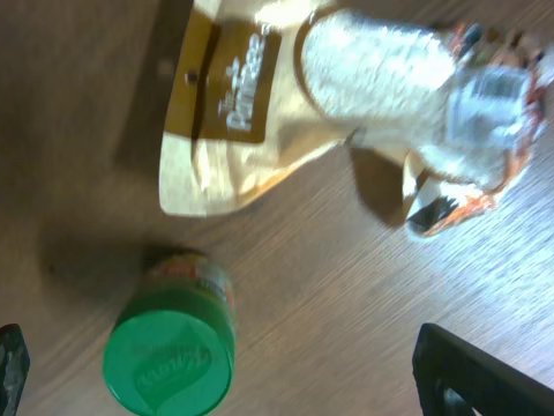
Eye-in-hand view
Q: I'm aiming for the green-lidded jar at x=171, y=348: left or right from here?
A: left
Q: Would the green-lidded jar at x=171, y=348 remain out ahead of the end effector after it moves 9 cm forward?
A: no
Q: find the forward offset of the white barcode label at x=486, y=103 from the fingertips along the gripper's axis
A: 14.5 cm
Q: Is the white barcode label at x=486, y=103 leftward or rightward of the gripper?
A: right
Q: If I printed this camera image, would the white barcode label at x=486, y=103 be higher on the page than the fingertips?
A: yes
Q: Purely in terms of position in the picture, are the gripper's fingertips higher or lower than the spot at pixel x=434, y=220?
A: lower
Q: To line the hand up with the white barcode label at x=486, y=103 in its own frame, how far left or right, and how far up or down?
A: 14.8 cm right, 3.7 cm up
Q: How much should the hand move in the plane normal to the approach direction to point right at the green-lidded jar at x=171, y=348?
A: 2.5 cm left, 6.7 cm down
